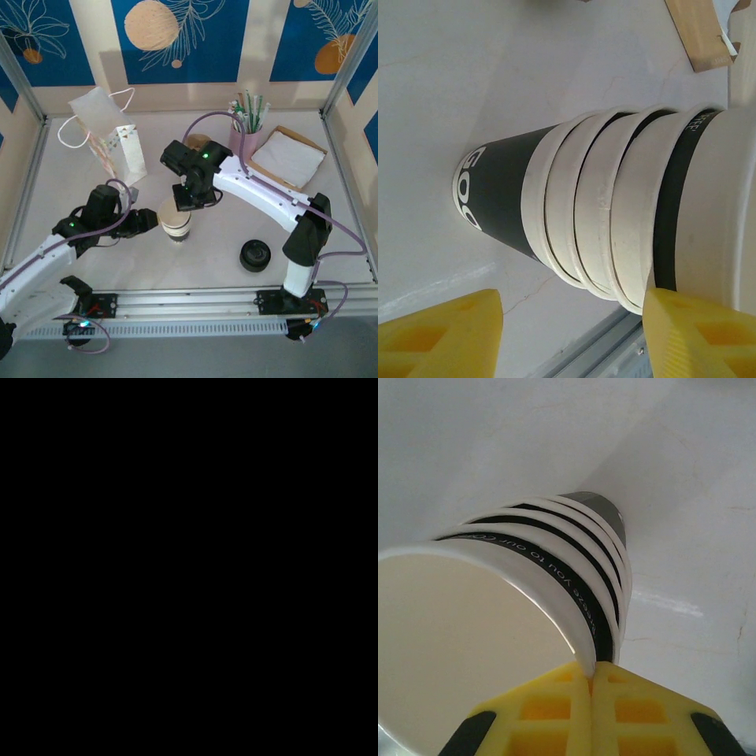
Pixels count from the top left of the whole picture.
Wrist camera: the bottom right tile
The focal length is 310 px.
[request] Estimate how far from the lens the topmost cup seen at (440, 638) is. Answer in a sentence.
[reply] Measured from the camera, the topmost cup seen at (440, 638) is 0.131 meters away.
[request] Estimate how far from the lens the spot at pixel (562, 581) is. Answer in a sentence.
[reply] Measured from the camera, the spot at pixel (562, 581) is 0.094 meters away.
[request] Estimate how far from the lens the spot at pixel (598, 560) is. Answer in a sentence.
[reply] Measured from the camera, the spot at pixel (598, 560) is 0.114 meters away.
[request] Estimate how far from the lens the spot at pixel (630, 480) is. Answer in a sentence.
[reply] Measured from the camera, the spot at pixel (630, 480) is 0.236 meters away.
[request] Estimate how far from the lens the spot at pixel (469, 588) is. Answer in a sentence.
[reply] Measured from the camera, the spot at pixel (469, 588) is 0.136 meters away.
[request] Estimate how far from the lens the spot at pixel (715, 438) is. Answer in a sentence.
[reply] Measured from the camera, the spot at pixel (715, 438) is 0.212 meters away.
